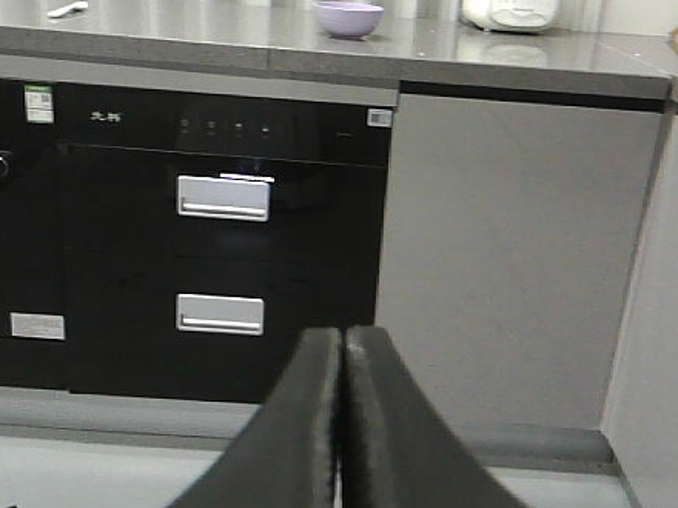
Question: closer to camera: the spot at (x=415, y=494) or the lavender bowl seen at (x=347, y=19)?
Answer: spot at (x=415, y=494)

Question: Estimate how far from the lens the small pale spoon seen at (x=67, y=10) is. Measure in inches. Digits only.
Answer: 56.2

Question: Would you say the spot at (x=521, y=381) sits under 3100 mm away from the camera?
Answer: Yes

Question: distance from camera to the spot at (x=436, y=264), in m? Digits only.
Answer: 1.436

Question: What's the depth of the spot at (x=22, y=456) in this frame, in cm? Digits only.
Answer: 155.2

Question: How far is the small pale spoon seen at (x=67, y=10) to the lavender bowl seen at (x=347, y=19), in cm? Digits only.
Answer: 53.5

